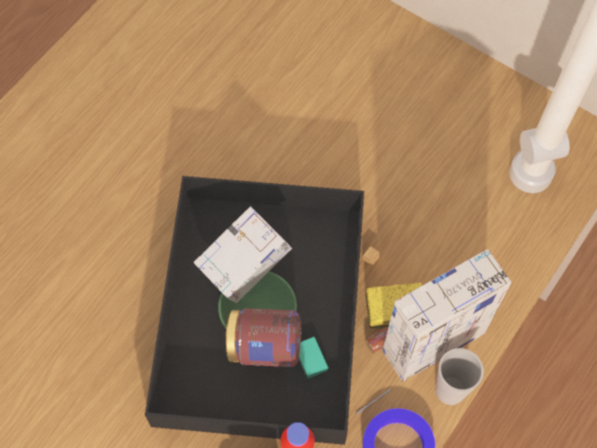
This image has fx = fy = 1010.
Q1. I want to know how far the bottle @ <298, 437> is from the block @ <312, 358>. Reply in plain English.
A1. Roughly 0.21 metres.

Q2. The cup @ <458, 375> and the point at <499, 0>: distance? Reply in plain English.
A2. Looks like 0.64 metres.

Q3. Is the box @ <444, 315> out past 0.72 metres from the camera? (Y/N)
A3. Y

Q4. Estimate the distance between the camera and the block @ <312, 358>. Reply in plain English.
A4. That's 1.58 metres.

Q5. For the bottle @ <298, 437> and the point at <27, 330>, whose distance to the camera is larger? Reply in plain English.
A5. The point at <27, 330>, I'd say.

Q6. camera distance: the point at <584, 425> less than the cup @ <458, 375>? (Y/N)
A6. N

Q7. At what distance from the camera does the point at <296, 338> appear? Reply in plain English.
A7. 1.50 metres, roughly.

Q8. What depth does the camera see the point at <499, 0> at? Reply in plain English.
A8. 1.71 metres from the camera.

